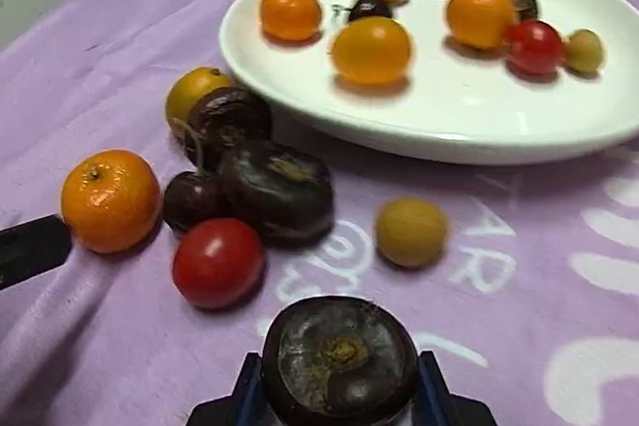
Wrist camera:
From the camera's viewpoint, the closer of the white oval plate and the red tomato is the red tomato.
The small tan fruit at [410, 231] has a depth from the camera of 5.7 in.
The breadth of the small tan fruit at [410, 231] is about 1.0 in.
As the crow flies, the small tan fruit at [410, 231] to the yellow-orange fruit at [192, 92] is 4.9 in.
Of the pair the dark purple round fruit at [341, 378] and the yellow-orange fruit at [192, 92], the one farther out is the yellow-orange fruit.
